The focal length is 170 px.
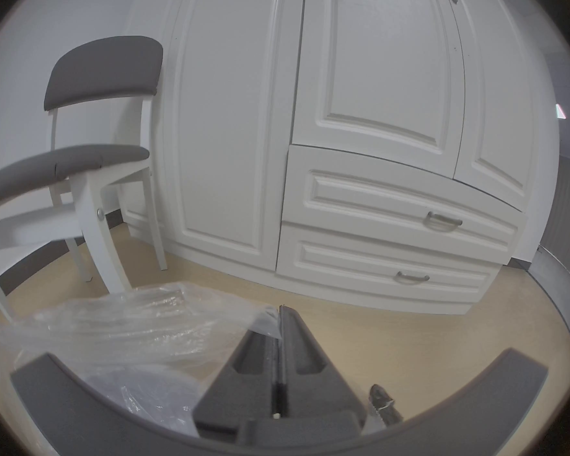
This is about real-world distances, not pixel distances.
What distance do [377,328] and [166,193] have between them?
0.799 m

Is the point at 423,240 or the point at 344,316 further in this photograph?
the point at 344,316

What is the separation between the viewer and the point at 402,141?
0.948ft

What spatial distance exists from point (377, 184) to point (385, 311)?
430 millimetres

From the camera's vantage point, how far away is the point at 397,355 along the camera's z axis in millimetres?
345

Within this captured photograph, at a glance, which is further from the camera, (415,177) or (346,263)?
(346,263)

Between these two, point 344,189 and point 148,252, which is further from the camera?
point 148,252

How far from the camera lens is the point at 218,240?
0.512 m

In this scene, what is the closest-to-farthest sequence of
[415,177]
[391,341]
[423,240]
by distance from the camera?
1. [415,177]
2. [423,240]
3. [391,341]

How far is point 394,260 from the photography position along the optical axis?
0.403 metres

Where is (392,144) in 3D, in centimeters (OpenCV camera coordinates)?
(22.7, -17.3, 29.5)

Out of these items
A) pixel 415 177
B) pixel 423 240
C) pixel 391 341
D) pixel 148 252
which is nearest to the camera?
pixel 415 177

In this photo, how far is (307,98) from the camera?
0.296 m

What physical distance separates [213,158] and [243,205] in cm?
15.0

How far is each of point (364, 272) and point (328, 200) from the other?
23.4 centimetres

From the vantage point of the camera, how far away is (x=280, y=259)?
478 mm

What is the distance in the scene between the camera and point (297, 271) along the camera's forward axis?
0.483 meters

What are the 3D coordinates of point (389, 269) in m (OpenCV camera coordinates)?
(0.287, 0.113, 0.413)

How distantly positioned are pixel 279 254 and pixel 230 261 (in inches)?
7.46

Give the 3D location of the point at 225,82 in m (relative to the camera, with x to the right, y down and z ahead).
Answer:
(-0.139, -0.350, 0.306)

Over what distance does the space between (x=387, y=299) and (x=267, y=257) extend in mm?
409

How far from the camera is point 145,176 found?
37.3 centimetres

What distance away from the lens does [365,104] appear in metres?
0.277
